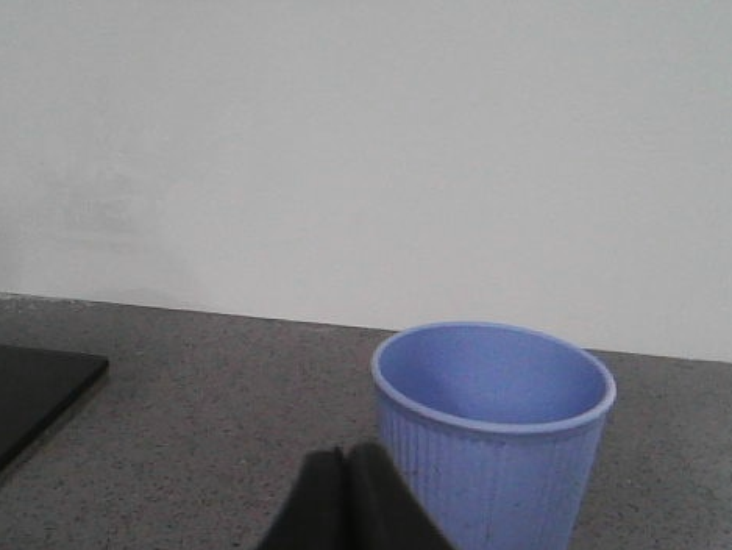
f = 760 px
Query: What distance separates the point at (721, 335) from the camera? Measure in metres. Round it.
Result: 0.52
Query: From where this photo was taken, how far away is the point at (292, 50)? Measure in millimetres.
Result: 513
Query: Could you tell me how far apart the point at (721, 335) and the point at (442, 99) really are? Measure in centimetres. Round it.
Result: 24
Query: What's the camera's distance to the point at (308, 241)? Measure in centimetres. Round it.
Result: 55
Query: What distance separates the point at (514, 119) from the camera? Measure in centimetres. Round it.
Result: 50
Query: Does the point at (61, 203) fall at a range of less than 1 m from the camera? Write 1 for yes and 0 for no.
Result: 1
